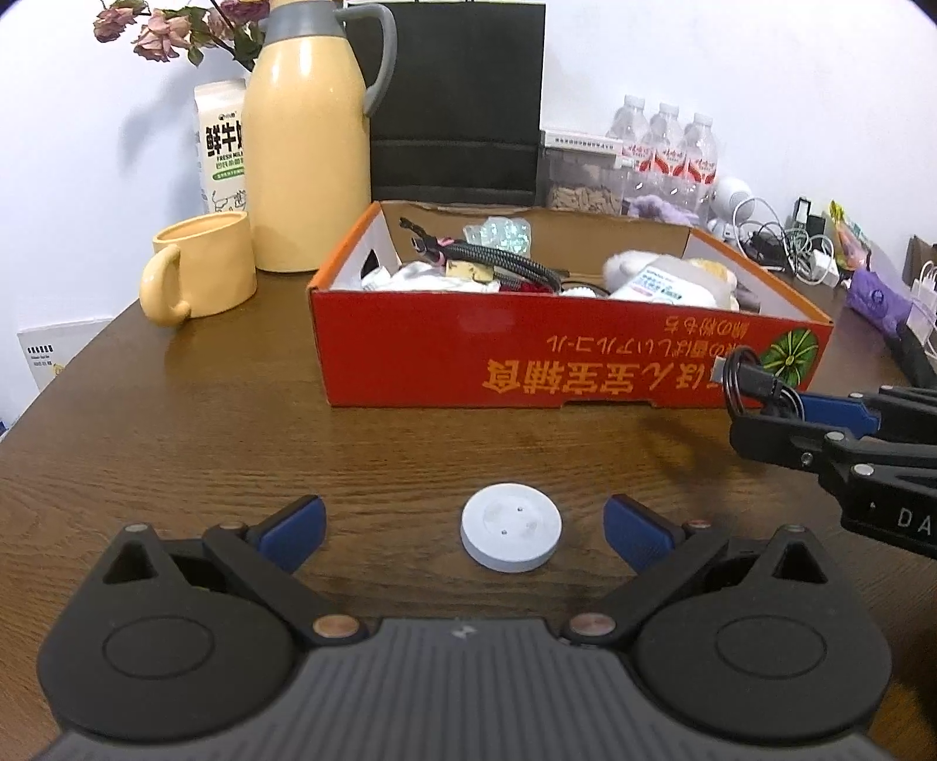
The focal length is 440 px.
Please compute the straight-line distance between the flat white round plastic disc at (x=511, y=535) and the yellow ceramic mug at (x=198, y=270). [cm] Use a full sentence. Answer: Measured point to point, the flat white round plastic disc and the yellow ceramic mug are 33.3 cm apart.
How wide is the flat white round plastic disc, so I know how far to open the claw? [cm] Use a full sentence. Answer: A grasp on the flat white round plastic disc requires a jaw opening of about 4.2 cm.
Estimate how far the table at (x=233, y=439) lies from the open red cardboard box at (x=527, y=357) in the physical scene. [cm] Use a full sentence. Answer: The estimated distance from the table to the open red cardboard box is 16.7 cm.
How far into the scene is the open red cardboard box, counting from the camera? [cm] Use a full sentence. Answer: Along the camera's viewing axis, the open red cardboard box is 22.5 cm out.
Is the table farther from the camera than the tall yellow thermos jug, or is it the other way around? Use a full sentence. Answer: Of the two, the table and the tall yellow thermos jug, the farther is the tall yellow thermos jug.
Which one is farther, camera-wise: the yellow ceramic mug or the flat white round plastic disc? Use a full sentence. Answer: Between the yellow ceramic mug and the flat white round plastic disc, the object deeper in the scene is the yellow ceramic mug.
